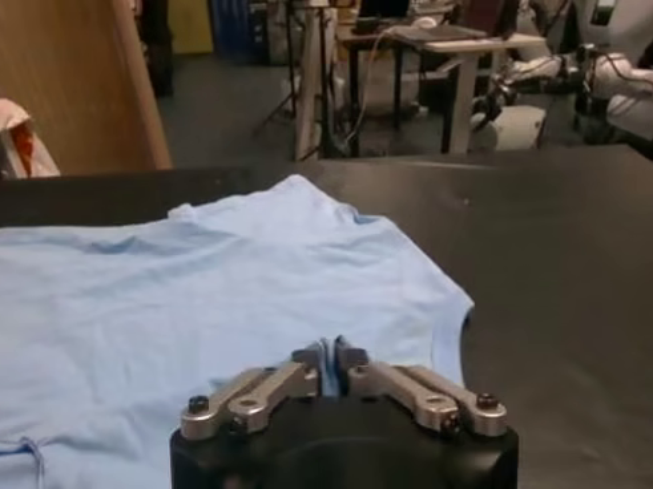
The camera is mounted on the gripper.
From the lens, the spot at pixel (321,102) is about 2155 millimeters away.
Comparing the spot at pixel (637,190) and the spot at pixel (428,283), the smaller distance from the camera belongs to the spot at pixel (428,283).
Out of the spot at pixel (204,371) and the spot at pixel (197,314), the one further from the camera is the spot at pixel (197,314).
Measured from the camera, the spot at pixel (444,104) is 3627 millimeters away.
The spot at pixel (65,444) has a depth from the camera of 224 millimeters.
